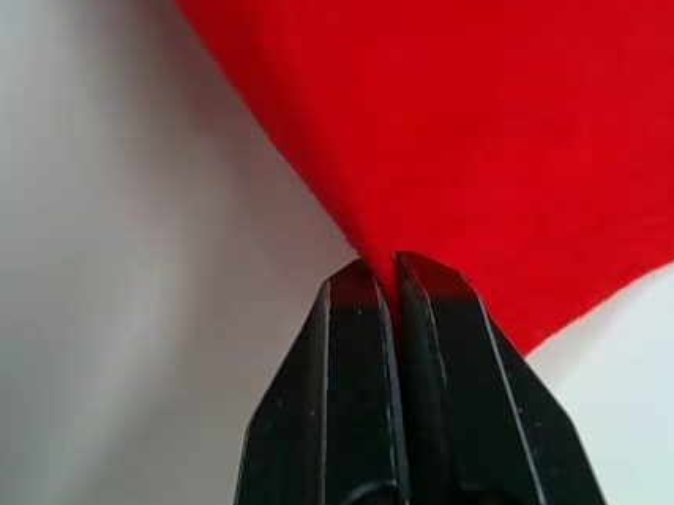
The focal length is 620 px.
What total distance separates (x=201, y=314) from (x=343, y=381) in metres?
0.055

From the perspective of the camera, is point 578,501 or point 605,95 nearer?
point 578,501

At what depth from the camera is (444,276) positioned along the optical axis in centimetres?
8.2

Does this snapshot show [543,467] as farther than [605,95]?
No

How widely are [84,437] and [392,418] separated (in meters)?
0.061

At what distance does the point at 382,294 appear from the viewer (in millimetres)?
82

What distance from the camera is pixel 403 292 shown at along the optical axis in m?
0.082

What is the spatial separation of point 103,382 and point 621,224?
0.146 meters

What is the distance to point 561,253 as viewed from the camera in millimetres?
166

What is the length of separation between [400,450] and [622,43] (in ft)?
0.676

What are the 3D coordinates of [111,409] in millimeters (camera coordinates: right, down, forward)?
(-37, 25, 105)

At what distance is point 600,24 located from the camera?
8.48 inches

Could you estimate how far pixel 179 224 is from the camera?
120mm

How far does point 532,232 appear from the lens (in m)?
0.161

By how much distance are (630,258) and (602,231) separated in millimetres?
12

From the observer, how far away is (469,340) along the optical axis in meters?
0.070

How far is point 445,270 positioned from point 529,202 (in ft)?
0.291

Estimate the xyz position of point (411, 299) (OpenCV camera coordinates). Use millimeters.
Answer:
(9, 6, 79)

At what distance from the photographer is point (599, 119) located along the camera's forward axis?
0.194 m

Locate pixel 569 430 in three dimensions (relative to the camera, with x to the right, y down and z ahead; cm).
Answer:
(2.3, 1.8, 6.4)
